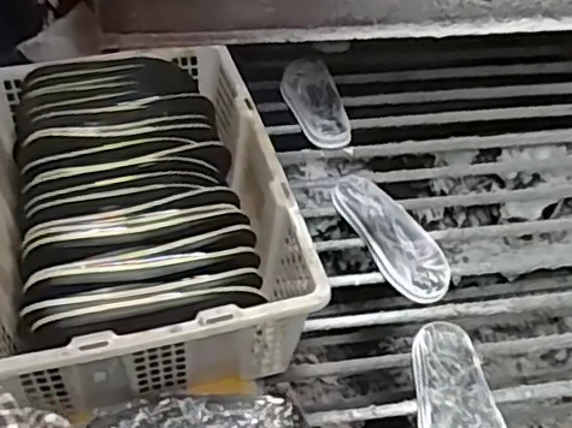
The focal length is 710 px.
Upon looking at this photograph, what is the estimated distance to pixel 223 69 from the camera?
39.62 inches

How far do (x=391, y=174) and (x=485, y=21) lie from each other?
0.926 ft

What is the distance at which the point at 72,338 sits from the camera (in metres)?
0.644

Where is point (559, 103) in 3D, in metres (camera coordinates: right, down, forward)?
(0.502, -0.203, 1.334)

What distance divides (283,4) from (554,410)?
2.824ft

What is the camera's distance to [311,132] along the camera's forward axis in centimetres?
117.1

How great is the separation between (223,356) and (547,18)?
2.370ft

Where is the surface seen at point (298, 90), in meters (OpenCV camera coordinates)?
(0.020, -0.210, 1.211)

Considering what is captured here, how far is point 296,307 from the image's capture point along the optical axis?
693 mm

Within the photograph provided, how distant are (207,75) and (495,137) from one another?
0.539m

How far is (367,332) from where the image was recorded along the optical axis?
1.370 metres

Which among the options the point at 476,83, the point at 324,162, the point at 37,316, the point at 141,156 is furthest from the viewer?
the point at 476,83

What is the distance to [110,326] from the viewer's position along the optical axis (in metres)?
0.657

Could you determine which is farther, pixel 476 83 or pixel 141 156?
pixel 476 83

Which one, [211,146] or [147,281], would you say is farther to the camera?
[211,146]

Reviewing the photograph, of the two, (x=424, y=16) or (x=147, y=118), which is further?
(x=424, y=16)

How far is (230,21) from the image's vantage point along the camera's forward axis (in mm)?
1013

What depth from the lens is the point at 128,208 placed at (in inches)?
29.86

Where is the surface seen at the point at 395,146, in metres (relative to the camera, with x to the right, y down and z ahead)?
(0.186, -0.116, 1.223)

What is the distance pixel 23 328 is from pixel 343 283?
18.39 inches

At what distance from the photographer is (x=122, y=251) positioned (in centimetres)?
70.3

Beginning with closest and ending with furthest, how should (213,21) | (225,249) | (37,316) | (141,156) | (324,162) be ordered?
(37,316)
(225,249)
(141,156)
(213,21)
(324,162)

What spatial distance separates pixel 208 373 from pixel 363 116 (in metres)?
0.636
